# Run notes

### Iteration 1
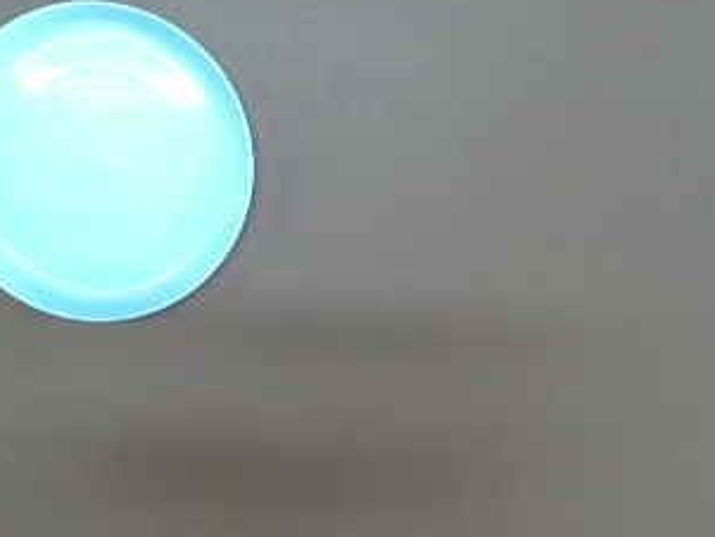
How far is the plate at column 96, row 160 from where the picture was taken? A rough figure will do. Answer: 551 mm.
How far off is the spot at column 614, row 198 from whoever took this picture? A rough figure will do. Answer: 594 mm.
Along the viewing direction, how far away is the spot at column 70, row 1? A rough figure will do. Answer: 542 mm.
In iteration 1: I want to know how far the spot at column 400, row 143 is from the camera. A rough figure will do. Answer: 575 mm.

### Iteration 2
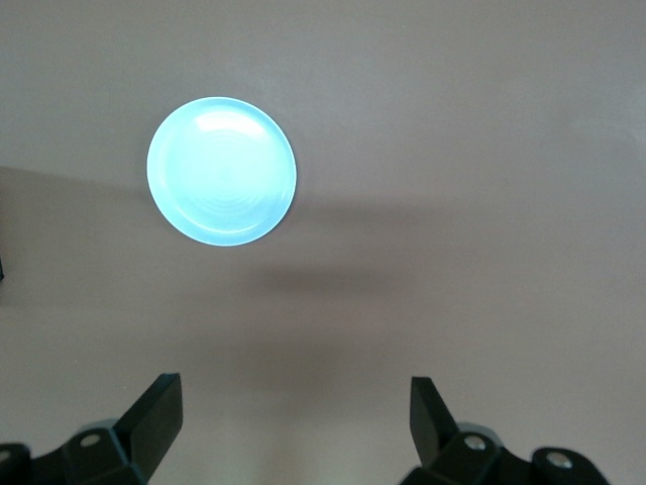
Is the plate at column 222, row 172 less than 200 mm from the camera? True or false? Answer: False.
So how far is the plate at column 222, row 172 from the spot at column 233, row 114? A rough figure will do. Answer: 73 mm.
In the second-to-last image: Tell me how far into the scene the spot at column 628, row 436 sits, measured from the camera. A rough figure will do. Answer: 614 mm.
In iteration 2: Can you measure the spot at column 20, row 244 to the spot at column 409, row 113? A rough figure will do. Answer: 541 mm.
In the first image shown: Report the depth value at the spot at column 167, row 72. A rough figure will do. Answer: 549 mm.
